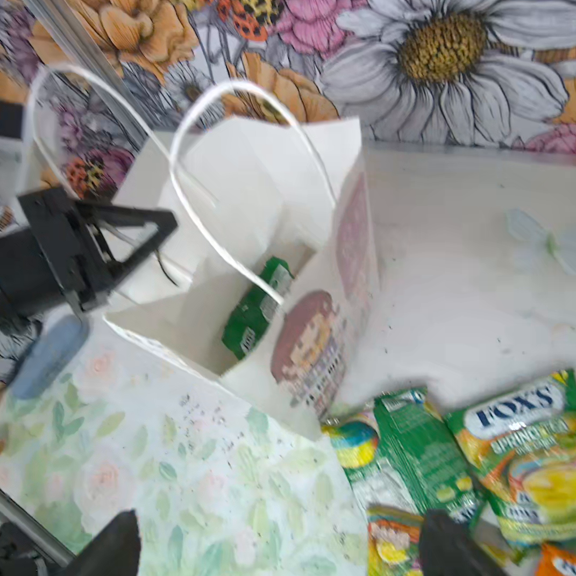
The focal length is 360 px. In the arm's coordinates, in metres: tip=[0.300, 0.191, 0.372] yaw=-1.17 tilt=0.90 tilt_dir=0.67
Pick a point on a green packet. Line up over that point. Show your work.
Green packet: at (255, 312)
Going straight down, the gripper lands at: (382, 491)
Offset right in the image ≈ -0.119 m
Offset up in the image ≈ 0.176 m
Image right, in the arm's axes = (cos(yaw), sin(yaw)) = (cos(-1.17), sin(-1.17)) = (0.390, -0.921)
Image up, in the arm's axes = (-sin(yaw), cos(yaw)) = (0.921, 0.390)
Move = offset right · image right + offset up · image up = -0.119 · (0.390, -0.921) + 0.176 · (0.921, 0.390) = (0.116, 0.178) m
Goal = tip + move = (0.300, 0.191) + (0.116, 0.178) = (0.416, 0.369) m
Length of the move = √(0.116² + 0.178²) = 0.212 m
Lined up to begin with (within 0.02 m)? 0.212 ≥ 0.02, so no
